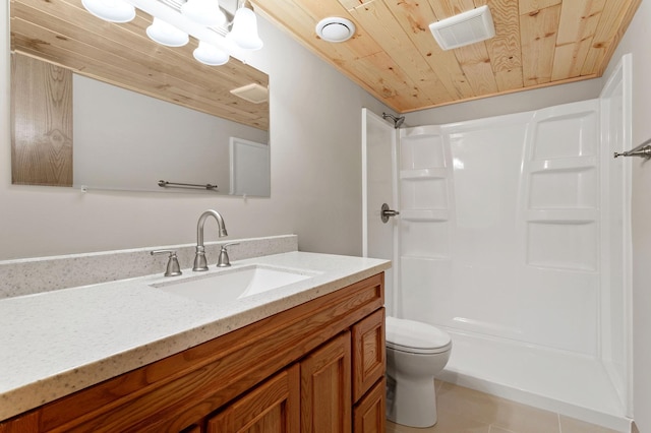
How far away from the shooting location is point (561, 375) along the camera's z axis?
204 centimetres

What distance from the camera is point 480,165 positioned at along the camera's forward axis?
8.66 feet

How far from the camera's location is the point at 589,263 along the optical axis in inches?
88.3

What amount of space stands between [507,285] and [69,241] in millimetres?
2774

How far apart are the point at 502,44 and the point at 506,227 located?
54.1 inches

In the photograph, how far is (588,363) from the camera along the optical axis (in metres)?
2.16

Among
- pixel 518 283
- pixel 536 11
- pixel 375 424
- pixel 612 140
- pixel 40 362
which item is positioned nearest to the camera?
pixel 40 362

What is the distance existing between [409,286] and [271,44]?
228 cm

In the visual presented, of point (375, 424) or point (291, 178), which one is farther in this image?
point (291, 178)

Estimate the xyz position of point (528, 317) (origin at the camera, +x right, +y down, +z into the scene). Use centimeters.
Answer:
(157, 78, 244)

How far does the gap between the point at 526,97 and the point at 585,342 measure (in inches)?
74.1

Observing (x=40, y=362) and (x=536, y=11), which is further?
(x=536, y=11)

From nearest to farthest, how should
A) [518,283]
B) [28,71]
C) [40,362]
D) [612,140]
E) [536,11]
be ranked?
1. [40,362]
2. [28,71]
3. [536,11]
4. [612,140]
5. [518,283]

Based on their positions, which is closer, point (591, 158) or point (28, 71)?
point (28, 71)

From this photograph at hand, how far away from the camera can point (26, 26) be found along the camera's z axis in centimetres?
87

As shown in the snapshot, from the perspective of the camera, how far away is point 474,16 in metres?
1.52

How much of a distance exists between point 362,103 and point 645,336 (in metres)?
2.04

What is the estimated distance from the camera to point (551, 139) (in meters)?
2.37

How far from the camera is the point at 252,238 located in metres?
1.48

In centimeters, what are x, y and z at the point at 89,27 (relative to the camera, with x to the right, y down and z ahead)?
(-73, -59, 98)

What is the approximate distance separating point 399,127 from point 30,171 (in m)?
2.68

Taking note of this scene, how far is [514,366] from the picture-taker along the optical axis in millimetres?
2156

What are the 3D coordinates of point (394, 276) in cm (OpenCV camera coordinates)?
(62, 55, 285)
